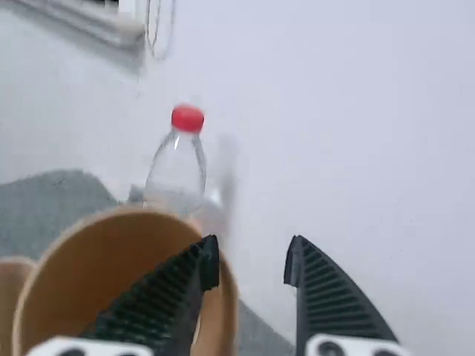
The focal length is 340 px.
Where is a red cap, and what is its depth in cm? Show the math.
Location: (187, 116)
Edges: (171, 118), (203, 118)
Size in the image = 203 - 171 = 32 px
True size ≈ 2.9 cm
Depth = focal length × true size / size in the image = 340 × 2.9 / 32 = 30.8 cm
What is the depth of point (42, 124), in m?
0.617
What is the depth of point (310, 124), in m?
0.339
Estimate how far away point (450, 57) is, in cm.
26.2
